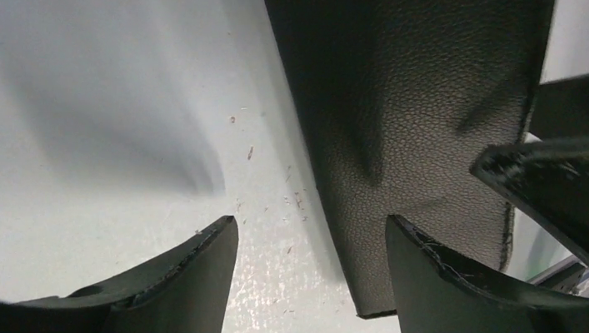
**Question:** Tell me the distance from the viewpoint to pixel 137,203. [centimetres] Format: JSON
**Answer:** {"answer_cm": 14.4}

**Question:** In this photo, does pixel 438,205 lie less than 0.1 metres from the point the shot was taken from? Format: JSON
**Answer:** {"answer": false}

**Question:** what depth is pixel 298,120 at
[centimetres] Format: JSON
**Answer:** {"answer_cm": 16.3}

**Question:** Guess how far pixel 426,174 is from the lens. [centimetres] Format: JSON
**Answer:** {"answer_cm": 15.3}

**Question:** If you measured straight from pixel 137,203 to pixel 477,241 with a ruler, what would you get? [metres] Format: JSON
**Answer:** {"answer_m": 0.160}

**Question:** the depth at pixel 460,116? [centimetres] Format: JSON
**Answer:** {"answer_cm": 13.7}

